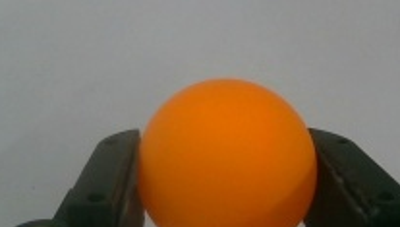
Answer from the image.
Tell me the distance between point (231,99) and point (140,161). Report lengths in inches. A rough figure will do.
1 in.
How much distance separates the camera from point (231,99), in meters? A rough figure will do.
0.07 m.
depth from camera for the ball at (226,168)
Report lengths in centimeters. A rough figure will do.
7 cm.
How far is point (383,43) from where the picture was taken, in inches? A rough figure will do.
9 in.
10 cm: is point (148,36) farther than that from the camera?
Yes.
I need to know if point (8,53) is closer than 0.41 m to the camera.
Yes.
